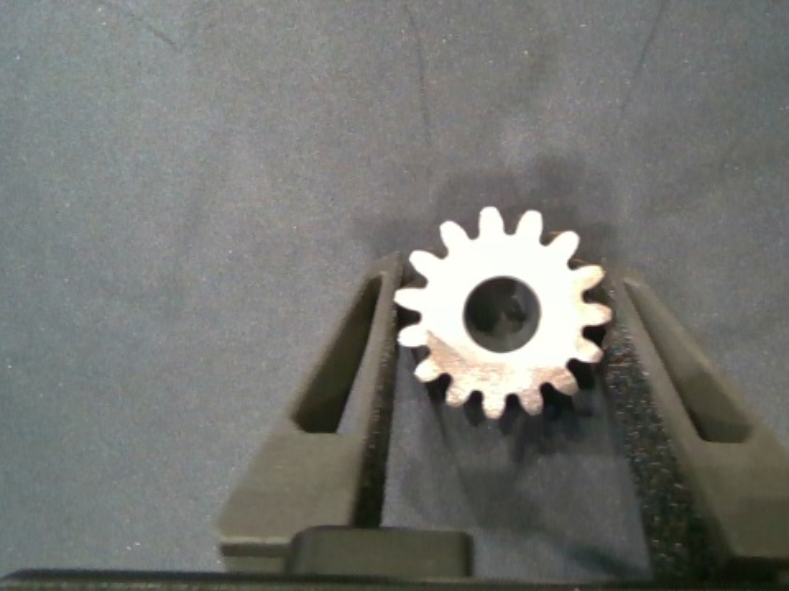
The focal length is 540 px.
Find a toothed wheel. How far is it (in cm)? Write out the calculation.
Pixel: (507, 312)
Opposite edges: (491, 207), (513, 394)
Span in pixels = sqrt((513 - 491)^2 + (394 - 207)^2) = 188 px
Physical span ≈ 4.0 cm
Distance = focal length * physical span / span in pixels = 540 * 4.0 / 188 = 11.5 cm
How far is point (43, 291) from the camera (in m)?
0.137
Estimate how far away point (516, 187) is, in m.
0.128
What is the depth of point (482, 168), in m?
0.128
